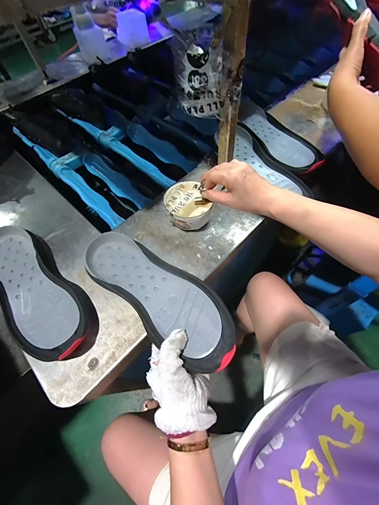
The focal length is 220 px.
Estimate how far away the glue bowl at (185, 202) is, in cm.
47.8
